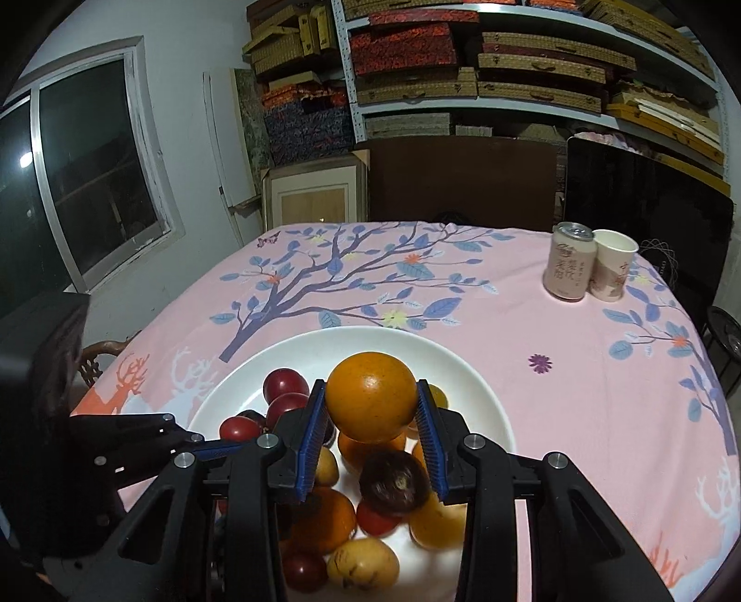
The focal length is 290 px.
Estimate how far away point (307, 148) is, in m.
1.332
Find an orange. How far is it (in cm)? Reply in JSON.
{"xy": [371, 389], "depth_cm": 10.0}
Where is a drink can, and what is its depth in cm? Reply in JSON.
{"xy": [572, 255], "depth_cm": 27.7}
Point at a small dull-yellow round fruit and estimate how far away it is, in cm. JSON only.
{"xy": [376, 559], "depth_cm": 10.8}
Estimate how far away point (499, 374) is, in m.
0.248
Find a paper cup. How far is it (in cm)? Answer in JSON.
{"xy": [605, 239], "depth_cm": 27.2}
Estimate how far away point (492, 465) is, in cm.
6.5
